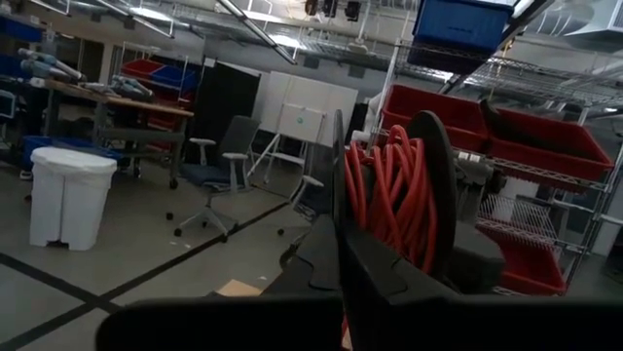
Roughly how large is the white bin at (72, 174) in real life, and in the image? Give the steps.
Physical span ≈ 60.1 cm
Edges: (64, 241), (75, 151)
Apparent span = √((75 - 64)² + (241 - 151)²) = 91 px
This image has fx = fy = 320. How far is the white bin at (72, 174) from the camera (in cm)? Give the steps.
Depth = focal length · physical span / apparent span = 320 · 60.1 / 91 = 211.3 cm
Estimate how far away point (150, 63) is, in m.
4.700
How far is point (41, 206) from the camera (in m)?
1.980
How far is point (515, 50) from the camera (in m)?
3.669
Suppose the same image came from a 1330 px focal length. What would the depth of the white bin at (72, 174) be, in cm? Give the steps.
Depth = focal length · physical span / apparent span = 1330 · 60.1 / 91 = 878.4 cm
